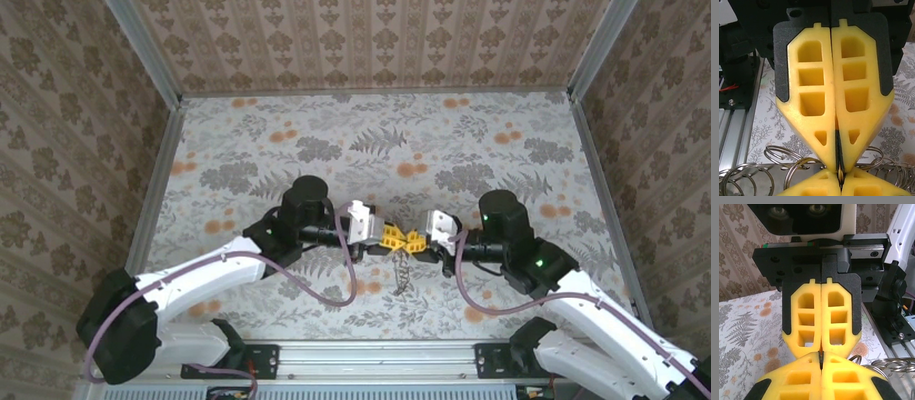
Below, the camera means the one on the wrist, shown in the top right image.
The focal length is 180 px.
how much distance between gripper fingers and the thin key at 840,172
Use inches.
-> 0.6 in.
